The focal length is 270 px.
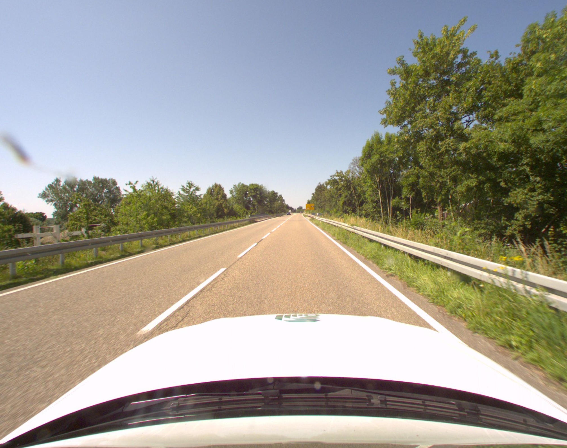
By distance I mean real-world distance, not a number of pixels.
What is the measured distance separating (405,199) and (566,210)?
566 inches

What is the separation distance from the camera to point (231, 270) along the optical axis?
7297 millimetres

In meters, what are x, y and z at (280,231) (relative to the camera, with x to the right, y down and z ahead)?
(-0.22, 0.56, 20.52)

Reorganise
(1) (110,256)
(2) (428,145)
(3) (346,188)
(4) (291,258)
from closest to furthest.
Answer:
1. (4) (291,258)
2. (1) (110,256)
3. (2) (428,145)
4. (3) (346,188)

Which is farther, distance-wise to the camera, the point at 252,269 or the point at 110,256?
the point at 110,256

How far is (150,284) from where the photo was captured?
239 inches

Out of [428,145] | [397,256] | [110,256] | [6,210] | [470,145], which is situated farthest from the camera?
[6,210]

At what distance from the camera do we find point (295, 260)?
27.6 ft

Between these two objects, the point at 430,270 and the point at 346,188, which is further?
the point at 346,188

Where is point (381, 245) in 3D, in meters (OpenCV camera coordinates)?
(3.22, 0.70, 8.90)

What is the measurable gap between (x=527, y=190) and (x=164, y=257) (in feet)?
44.1

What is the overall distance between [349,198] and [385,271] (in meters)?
30.1

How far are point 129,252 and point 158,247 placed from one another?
1.57m

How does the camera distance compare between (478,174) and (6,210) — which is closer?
(478,174)

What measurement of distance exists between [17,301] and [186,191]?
2730 cm

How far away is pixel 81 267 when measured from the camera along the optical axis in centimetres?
812

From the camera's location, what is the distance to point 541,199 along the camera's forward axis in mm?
10183

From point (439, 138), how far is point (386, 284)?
34.7 feet

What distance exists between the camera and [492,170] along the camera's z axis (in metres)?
11.9

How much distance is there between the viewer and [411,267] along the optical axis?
5.75 meters

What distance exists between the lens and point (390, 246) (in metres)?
8.61

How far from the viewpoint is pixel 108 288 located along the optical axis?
5800 millimetres

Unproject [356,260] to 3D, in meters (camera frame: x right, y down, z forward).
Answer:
(2.16, 1.06, 8.04)
